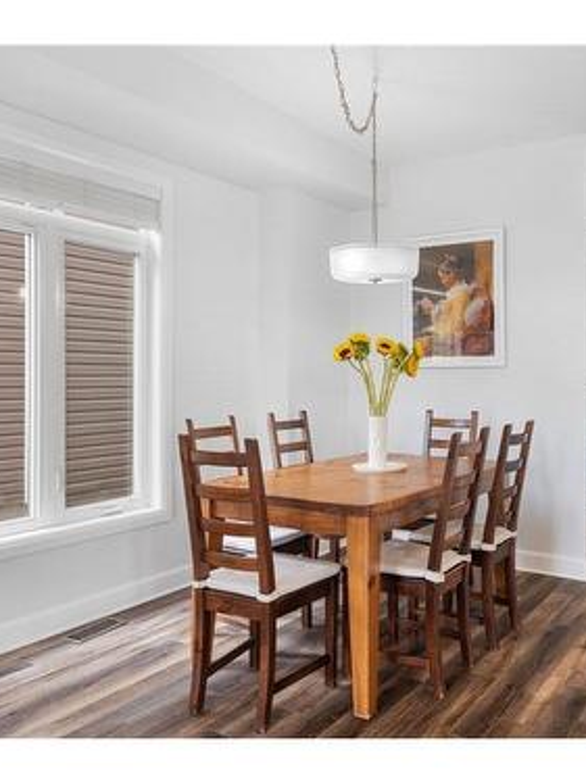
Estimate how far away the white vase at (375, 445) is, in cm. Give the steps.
Edges: (377, 415), (377, 469)
Real size: about 26.1 cm
Size in pixels = 469 - 415 = 54 px
Focal length: about 690 px
Depth = focal length * real size / size in pixels = 690 * 26.1 / 54 = 333.5 cm
